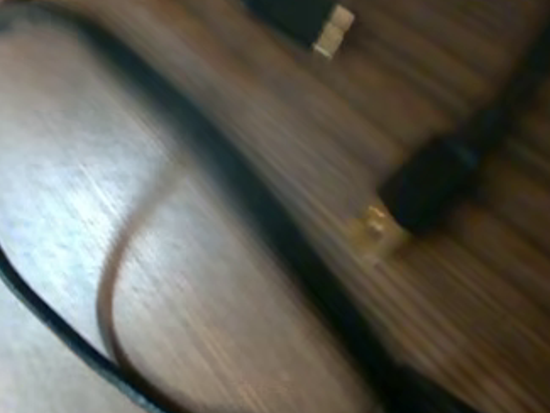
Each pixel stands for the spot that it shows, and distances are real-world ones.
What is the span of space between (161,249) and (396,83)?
8.4 centimetres

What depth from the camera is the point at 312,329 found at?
0.462 feet

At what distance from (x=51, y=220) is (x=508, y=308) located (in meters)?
0.16

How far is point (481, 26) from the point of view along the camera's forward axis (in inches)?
5.07

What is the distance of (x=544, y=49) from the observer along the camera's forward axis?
0.12 meters

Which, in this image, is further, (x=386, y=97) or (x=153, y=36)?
(x=153, y=36)

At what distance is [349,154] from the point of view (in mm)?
141

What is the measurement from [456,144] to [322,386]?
64 millimetres

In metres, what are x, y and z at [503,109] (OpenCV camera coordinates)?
(0.047, -0.021, 0.124)

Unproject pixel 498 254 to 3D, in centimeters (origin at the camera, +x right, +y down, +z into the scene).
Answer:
(4.5, 1.0, 12.2)

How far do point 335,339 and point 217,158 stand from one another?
61 mm

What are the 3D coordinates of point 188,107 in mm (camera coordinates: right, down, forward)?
(-28, -31, 171)

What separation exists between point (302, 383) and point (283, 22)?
9.6 cm

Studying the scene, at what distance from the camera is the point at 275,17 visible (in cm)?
15.5

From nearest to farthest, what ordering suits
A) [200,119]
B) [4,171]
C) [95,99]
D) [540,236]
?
[540,236], [200,119], [95,99], [4,171]

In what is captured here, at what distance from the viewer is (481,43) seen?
12.8 cm

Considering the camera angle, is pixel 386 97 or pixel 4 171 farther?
pixel 4 171

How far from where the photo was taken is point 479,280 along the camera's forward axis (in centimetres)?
12.3

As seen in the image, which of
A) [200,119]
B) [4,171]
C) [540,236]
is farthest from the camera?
[4,171]

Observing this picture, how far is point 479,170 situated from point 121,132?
0.12m

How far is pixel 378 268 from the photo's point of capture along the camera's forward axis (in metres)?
0.13

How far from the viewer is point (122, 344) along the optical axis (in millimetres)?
174

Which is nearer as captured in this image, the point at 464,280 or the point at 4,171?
the point at 464,280
